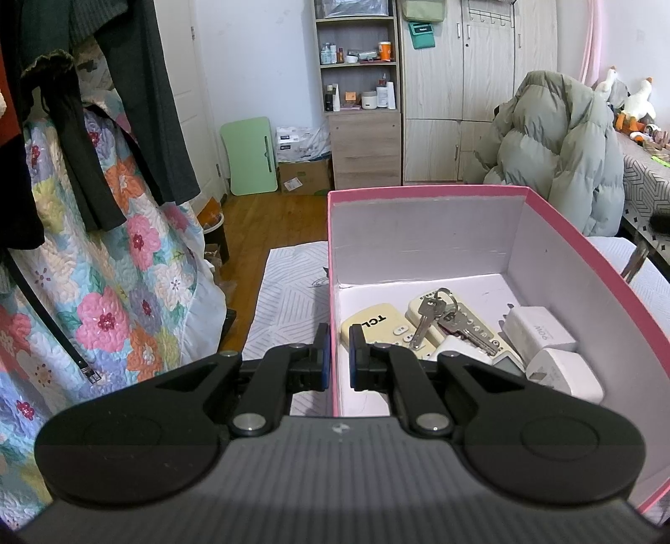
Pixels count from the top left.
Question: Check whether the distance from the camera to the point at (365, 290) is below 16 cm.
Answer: Nope.

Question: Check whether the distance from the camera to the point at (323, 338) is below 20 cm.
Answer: Yep.

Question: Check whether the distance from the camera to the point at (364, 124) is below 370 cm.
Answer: Yep.

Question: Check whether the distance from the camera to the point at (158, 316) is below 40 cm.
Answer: Nope.

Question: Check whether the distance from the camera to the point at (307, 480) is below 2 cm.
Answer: Nope.

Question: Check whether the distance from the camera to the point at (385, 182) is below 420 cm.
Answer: Yep.

